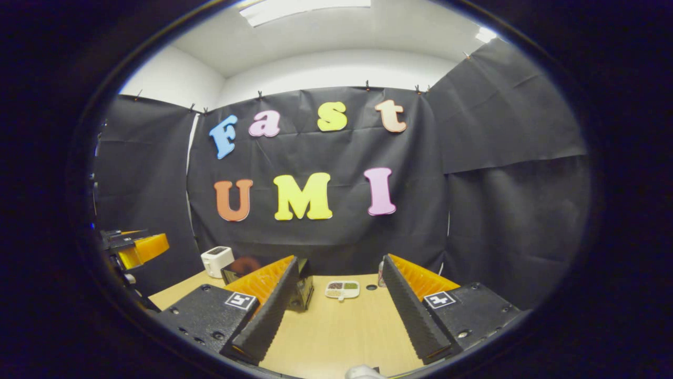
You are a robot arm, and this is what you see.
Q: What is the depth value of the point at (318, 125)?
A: around 39.0 in
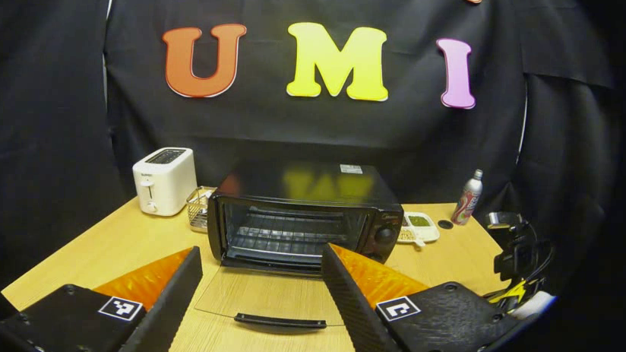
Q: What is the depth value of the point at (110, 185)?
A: around 26.1 in
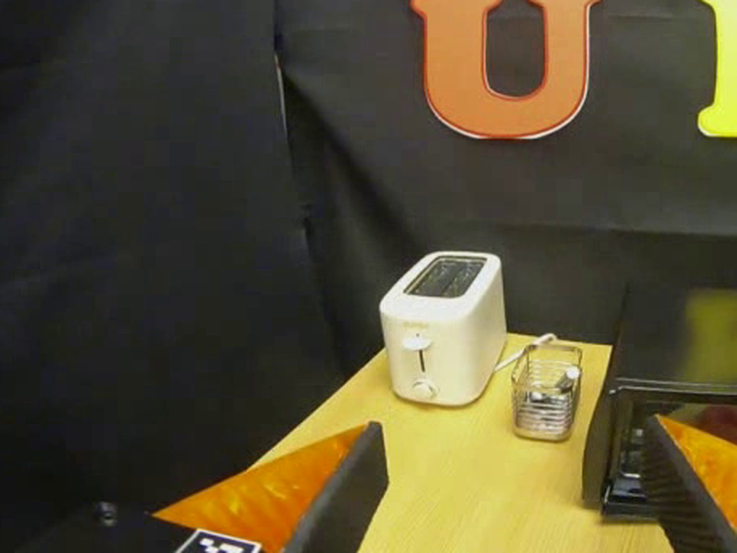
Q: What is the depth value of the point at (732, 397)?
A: around 11.4 in
